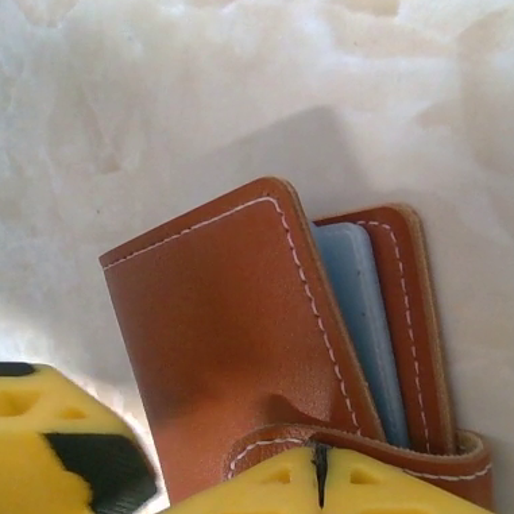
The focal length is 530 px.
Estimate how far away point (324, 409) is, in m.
0.093
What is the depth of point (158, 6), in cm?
11.7
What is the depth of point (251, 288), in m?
0.099
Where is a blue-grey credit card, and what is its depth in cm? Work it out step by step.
Pixel: (343, 243)
Edge pixels: (337, 224), (407, 424)
Size in the image = sqrt((407 - 337)^2 + (424 - 224)^2) = 212 px
Real size: about 3.8 cm
Distance from the camera = focal length * real size / size in the image = 530 * 3.8 / 212 = 9.5 cm
